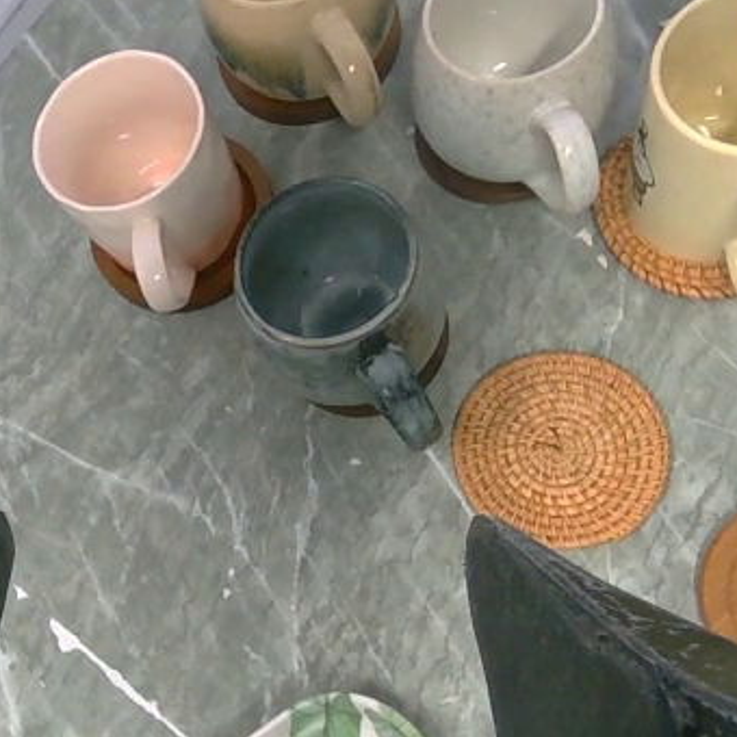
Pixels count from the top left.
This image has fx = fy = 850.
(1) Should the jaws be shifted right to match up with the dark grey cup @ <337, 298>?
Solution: Yes
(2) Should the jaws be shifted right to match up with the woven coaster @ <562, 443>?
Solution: Yes
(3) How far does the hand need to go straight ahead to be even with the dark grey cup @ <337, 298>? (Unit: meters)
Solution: 0.260 meters
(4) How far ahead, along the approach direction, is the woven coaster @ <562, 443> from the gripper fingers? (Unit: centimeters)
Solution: 17.7 centimeters
